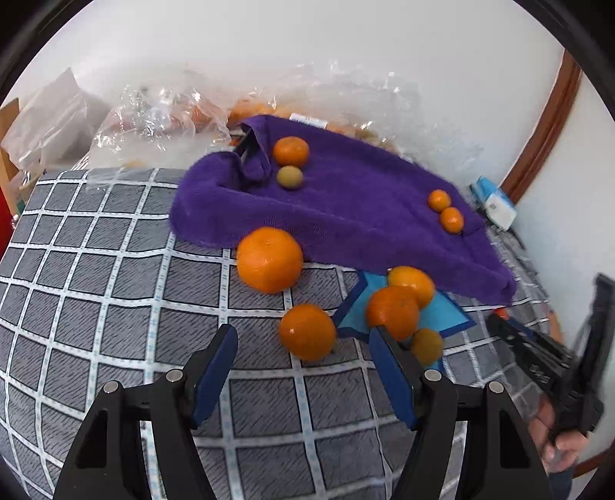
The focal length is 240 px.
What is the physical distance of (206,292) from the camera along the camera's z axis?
0.141m

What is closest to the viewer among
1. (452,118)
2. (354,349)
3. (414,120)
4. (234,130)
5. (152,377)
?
(152,377)

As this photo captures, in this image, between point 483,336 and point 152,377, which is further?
point 483,336

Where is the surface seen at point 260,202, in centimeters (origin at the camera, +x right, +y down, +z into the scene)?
(-2.8, -4.2, 14.9)

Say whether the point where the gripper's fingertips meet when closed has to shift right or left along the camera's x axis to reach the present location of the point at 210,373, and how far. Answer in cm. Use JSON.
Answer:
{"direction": "left", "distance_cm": 3.3}

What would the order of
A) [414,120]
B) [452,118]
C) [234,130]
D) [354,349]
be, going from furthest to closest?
[452,118]
[414,120]
[234,130]
[354,349]

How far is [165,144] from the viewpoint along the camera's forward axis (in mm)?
201

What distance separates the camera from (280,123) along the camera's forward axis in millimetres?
276

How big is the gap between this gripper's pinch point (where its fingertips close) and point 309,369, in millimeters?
25

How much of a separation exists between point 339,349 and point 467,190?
513mm

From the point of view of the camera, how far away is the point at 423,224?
10.21 inches

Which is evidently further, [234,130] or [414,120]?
[414,120]

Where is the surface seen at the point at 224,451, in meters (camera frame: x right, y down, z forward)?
(-0.040, 0.092, 0.086)

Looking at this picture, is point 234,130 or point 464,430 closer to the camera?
point 464,430

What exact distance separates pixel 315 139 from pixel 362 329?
0.835ft

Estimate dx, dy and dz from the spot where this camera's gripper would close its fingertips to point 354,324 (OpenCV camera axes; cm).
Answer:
(3.5, 0.5, 2.4)

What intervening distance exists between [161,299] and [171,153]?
169mm

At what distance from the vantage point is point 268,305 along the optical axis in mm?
149

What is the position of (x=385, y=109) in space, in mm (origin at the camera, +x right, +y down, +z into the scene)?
(149, -287, 342)

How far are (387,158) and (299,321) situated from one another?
29.2cm

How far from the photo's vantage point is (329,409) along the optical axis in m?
0.116

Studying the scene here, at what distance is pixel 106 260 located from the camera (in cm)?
12.8

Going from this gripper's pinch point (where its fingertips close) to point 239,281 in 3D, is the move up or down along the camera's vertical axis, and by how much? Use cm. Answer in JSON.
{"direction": "up", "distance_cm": 2.5}

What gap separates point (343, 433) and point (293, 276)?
98mm

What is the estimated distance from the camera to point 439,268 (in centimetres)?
18.5

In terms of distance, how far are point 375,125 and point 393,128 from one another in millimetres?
33

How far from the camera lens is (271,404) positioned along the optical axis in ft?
0.364
